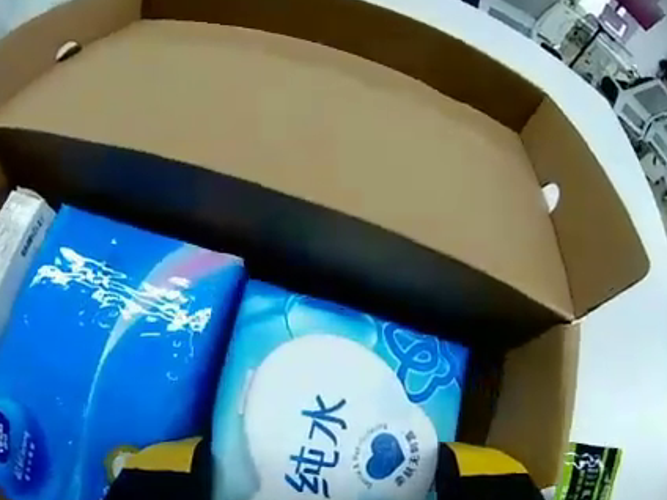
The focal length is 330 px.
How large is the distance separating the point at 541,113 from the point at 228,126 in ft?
0.656

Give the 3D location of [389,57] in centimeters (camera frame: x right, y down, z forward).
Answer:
(3.8, -12.7, 18.9)

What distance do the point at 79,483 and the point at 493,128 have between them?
0.272 metres

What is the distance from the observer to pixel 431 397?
0.112 metres

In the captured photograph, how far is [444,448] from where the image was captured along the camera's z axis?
0.316 ft

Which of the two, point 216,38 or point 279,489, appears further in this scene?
point 216,38

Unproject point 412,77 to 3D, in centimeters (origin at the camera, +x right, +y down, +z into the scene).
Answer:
(5.3, -11.5, 19.4)

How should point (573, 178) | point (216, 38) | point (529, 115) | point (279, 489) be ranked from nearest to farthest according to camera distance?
1. point (279, 489)
2. point (573, 178)
3. point (216, 38)
4. point (529, 115)

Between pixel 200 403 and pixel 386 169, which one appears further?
pixel 386 169

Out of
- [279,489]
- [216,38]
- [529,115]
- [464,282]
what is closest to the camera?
[279,489]

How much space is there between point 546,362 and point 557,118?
153 millimetres

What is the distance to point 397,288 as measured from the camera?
0.118 meters

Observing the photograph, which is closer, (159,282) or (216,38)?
(159,282)

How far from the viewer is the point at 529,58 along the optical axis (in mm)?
479

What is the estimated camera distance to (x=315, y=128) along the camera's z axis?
0.121 m

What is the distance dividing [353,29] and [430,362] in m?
0.198

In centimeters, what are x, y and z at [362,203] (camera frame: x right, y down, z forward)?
(0.9, -1.4, 10.0)

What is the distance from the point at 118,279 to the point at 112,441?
0.059 m

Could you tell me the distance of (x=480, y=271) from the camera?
99mm

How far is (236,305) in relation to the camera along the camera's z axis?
0.115 metres

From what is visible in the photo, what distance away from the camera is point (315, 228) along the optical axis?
0.345 feet

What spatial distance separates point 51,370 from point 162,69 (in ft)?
0.463

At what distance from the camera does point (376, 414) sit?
10.3 cm
